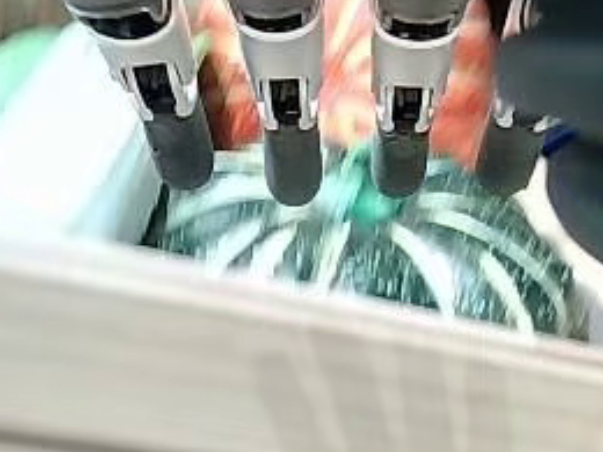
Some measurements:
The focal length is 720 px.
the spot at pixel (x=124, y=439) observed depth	260 mm.
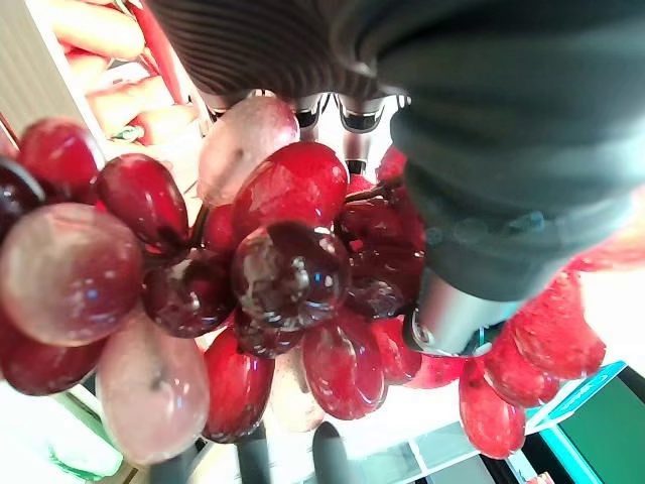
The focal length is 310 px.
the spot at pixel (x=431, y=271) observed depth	78 mm.
